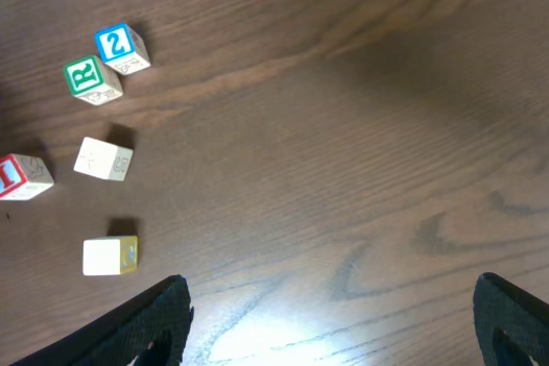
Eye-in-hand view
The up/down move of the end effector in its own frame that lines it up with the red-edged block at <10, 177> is 4.8 cm down.
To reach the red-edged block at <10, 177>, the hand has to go left.
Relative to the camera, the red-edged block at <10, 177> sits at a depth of 28.6 cm.
